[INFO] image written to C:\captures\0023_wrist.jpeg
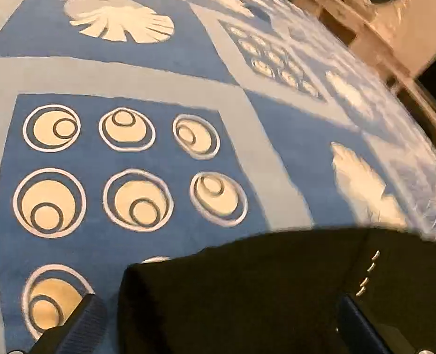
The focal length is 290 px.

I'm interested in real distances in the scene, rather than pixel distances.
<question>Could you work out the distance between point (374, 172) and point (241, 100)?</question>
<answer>Around 6.9 in.</answer>
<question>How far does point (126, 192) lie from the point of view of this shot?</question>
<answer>Around 4.7 in.</answer>
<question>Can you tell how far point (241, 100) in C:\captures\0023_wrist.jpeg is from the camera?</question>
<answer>Around 8.5 in.</answer>
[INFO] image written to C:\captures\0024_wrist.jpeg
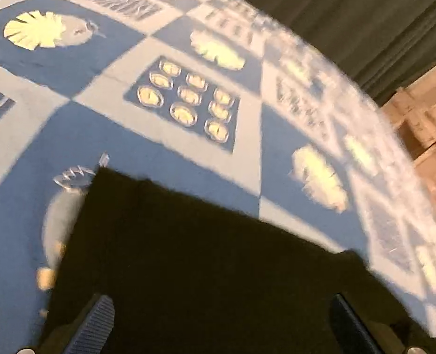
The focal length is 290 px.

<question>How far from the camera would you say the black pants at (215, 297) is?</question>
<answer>Around 7.1 in.</answer>
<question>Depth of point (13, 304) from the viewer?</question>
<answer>Around 4.8 in.</answer>
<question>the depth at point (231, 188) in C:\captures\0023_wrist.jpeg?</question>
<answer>Around 5.9 in.</answer>
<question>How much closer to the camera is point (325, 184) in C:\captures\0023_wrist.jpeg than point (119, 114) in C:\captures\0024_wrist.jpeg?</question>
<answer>2.9 in.</answer>
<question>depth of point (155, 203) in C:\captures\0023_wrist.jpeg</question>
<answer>Around 4.8 in.</answer>
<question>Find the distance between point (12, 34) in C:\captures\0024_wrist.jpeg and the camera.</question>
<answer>Around 10.3 in.</answer>
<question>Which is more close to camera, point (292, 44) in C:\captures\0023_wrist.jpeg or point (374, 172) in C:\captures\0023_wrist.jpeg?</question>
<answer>Point (374, 172) in C:\captures\0023_wrist.jpeg.</answer>
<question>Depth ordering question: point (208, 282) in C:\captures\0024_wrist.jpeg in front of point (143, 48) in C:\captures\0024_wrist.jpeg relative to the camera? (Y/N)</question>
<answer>Y.</answer>
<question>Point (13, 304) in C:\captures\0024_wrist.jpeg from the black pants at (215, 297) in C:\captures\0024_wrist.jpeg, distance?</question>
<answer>Around 5.3 in.</answer>
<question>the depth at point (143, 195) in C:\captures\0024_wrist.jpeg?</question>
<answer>Around 7.7 in.</answer>
